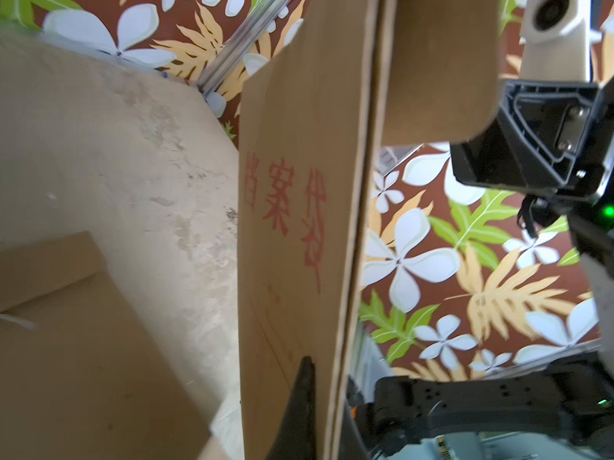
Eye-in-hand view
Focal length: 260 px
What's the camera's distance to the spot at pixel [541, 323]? Roughly 579 mm from the viewpoint.
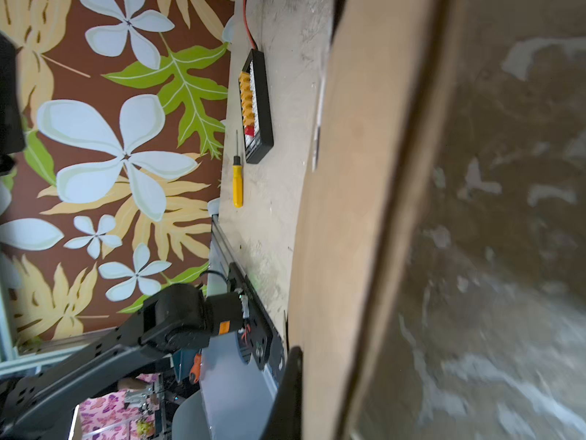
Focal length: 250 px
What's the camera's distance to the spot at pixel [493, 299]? Roughly 127 mm from the viewpoint.
